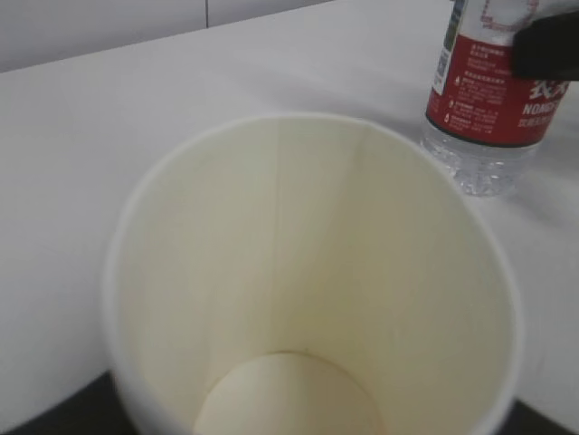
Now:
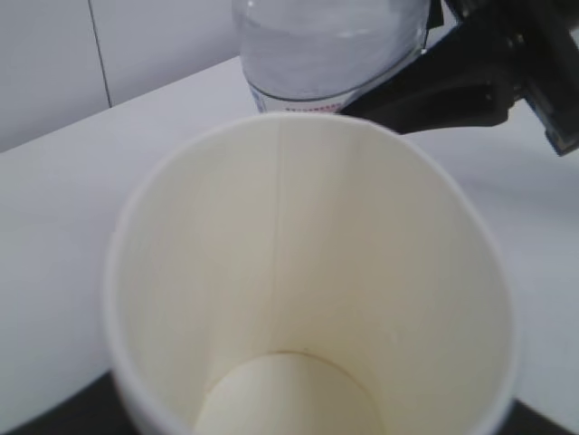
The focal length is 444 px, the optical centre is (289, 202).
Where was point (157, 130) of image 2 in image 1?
[247, 48]
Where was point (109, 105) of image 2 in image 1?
[206, 25]
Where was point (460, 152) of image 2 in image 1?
hidden
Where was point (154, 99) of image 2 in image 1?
[245, 26]
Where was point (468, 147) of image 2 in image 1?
hidden
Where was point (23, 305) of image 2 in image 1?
[135, 145]
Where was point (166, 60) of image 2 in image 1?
out of view
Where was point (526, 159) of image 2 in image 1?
out of view
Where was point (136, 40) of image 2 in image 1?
out of view
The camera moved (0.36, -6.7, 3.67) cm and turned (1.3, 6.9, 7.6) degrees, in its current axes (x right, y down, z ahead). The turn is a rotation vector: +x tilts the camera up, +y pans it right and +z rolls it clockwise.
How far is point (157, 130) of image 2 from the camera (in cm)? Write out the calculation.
Same point in image 1: (247, 48)
Lens distortion: small
Corrected for the turn = (247, 48) rotated by (-1.3, -6.9, -7.6) degrees = (173, 67)
Parallax in y = 67 - 130 = -63 px
Pixels from centre = 67 - 202 = -135 px
Depth = (focal length * move down - pixels from centre * move ahead) / parallax = (444 * (-6.7) - (-135) * 3.67) / (-63) = (-2974.8 - (-495.45)) / (-63) = -2479.35 / (-63) = 39.4 cm
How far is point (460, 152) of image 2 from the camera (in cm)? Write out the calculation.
Same point in image 1: hidden, so can't triangulate
Estimated depth ≈ 39.3 cm
